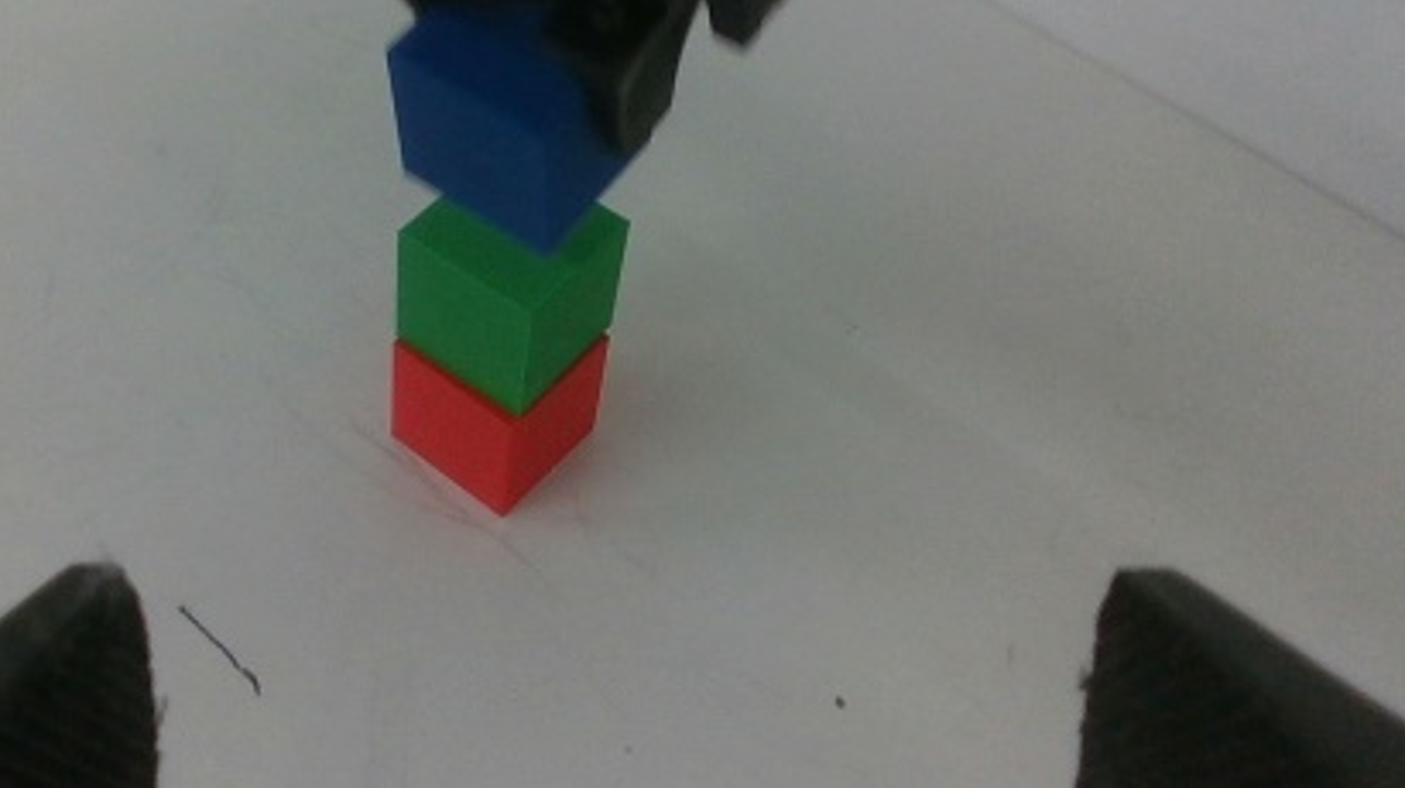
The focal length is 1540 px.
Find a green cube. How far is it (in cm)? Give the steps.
Pixel: (502, 306)
Edge pixels: (399, 303), (612, 312)
Span in the image = sqrt((612 - 399)^2 + (312 - 303)^2) = 213 px
Actual span: about 6.5 cm
Depth = focal length * actual span / span in the image = 1540 * 6.5 / 213 = 47.0 cm
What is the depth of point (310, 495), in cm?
50.3
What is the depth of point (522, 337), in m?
0.447
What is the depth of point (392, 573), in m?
0.486
